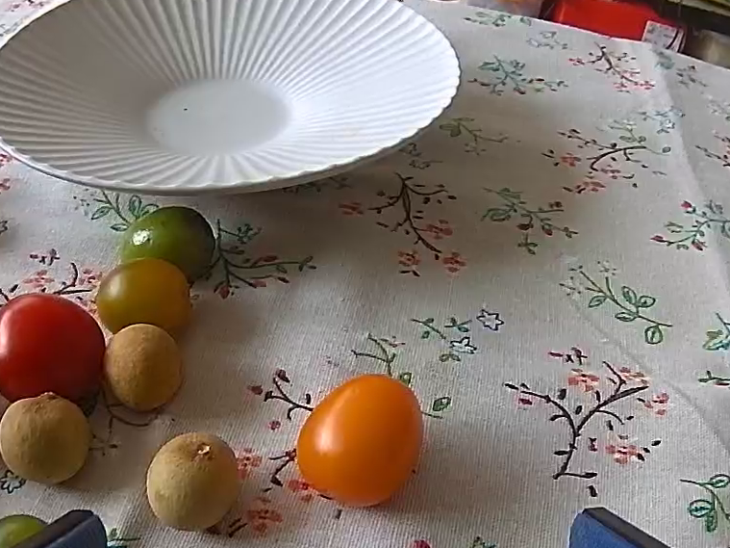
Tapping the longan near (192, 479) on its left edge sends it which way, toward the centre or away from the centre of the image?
toward the centre
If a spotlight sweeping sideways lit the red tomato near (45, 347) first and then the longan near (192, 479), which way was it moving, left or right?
right
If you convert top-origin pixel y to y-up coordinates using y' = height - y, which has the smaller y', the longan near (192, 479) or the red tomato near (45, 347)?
the longan
